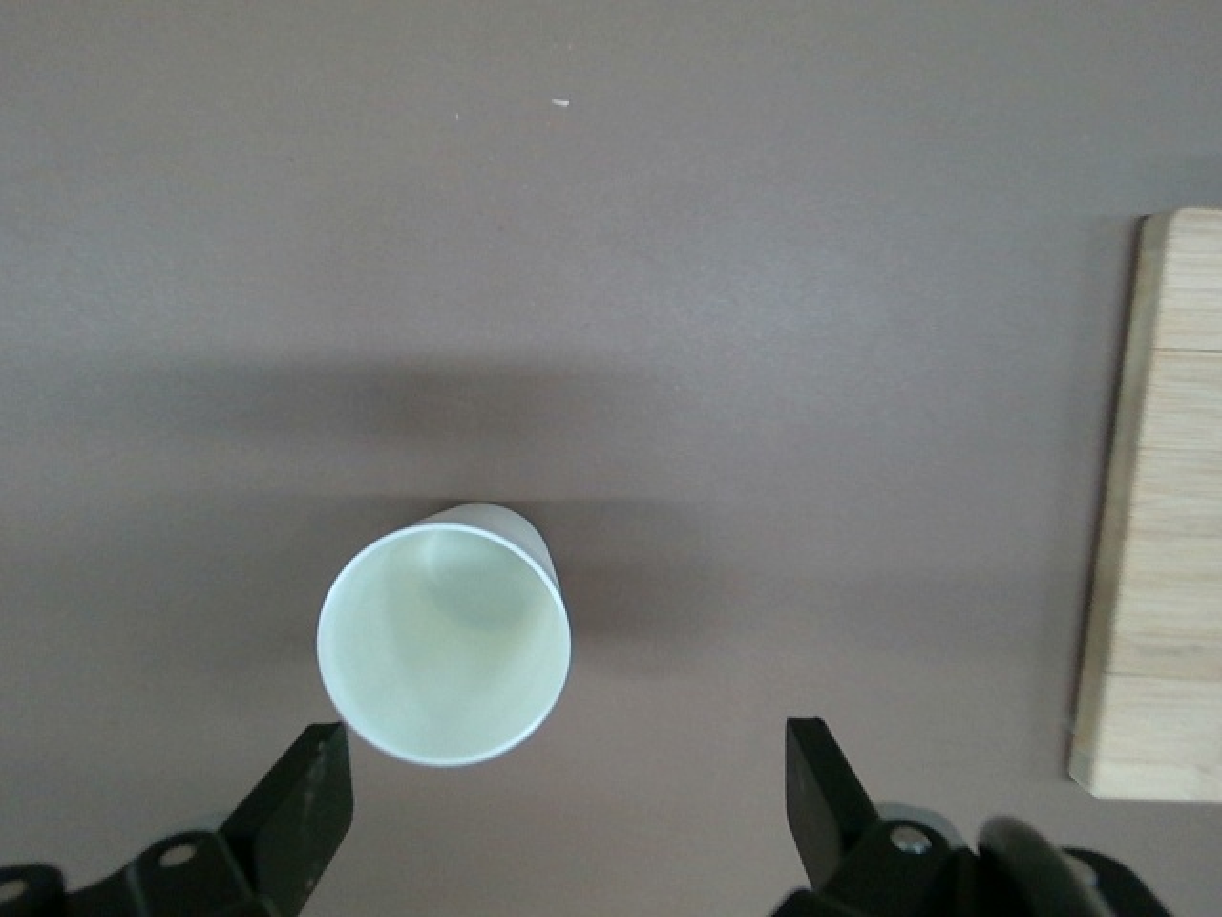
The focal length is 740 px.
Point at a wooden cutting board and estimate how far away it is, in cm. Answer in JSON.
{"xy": [1148, 730], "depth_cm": 29.9}
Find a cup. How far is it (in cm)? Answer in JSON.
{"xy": [443, 621], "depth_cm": 28.8}
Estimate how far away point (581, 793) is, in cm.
31.0
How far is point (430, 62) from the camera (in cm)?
27.3
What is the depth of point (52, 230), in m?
0.278
